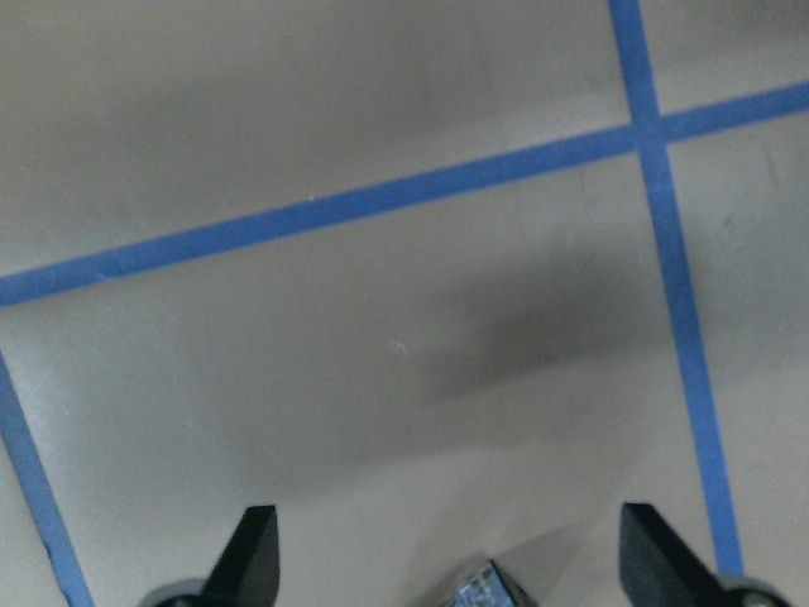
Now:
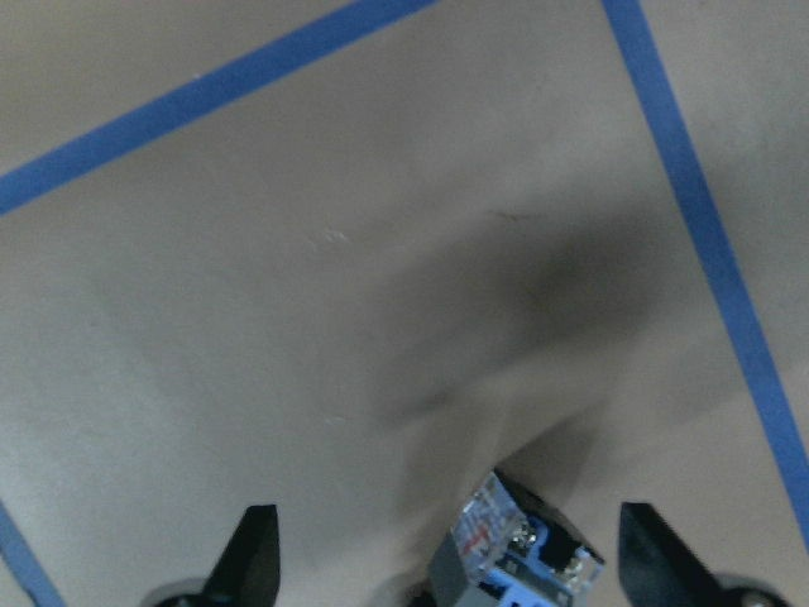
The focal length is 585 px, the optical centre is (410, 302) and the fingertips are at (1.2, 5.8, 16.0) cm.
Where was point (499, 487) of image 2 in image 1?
[494, 577]
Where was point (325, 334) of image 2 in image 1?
[372, 424]
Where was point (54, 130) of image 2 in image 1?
[183, 219]
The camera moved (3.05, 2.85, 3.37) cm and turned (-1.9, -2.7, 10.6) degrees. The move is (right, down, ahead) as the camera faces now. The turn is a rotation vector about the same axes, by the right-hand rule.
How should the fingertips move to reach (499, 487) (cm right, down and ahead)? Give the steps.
Match in image 1: (494, 577)
Lens distortion: small
With the camera's turn undone = (494, 577) rotated by (1.9, 2.7, -10.6) degrees = (568, 534)
Parallax in x = 568 - 499 = 69 px
Pixels from centre = 568 - 410 = 158 px
Depth = (focal length * move right - pixels from centre * move ahead) / parallax = (585 * 3.05 - 158 * 3.37) / 69 = (1784.25 - 532.46) / 69 = 1251.79 / 69 = 18.1 cm
Right of the camera = (x - centre x) * depth / focal length = (499 - 410) * 18.1 / 585 = 2.8 cm
Down from the camera = (y - centre y) * depth / focal length = (487 - 302) * 18.1 / 585 = 5.7 cm
Offset = (right, down, depth) - fingertips = (2.8, 5.7, 18.1) - (1.2, 5.8, 16.0) = (1.6, -0.1, 2.1) cm
Would closing now pinch that exact spot? no
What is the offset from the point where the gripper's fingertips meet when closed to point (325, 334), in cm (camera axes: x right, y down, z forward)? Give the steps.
Match in image 1: (372, 424)
Lens distortion: small
With the camera's turn undone = (372, 424) rotated by (1.9, 2.7, -10.6) degrees = (421, 406)
Parallax in x = 421 - 325 = 96 px
Pixels from centre = 421 - 410 = 11 px
Depth = (focal length * move right - pixels from centre * move ahead) / parallax = (585 * 3.05 - 11 * 3.37) / 96 = (1784.25 - 37.07) / 96 = 1747.18 / 96 = 18.2 cm
Right of the camera = (x - centre x) * depth / focal length = (325 - 410) * 18.2 / 585 = -2.6 cm
Down from the camera = (y - centre y) * depth / focal length = (334 - 302) * 18.2 / 585 = 1.0 cm
Offset = (right, down, depth) - fingertips = (-2.6, 1.0, 18.2) - (1.2, 5.8, 16.0) = (-3.8, -4.8, 2.2) cm
Would closing now pinch that exact spot? no
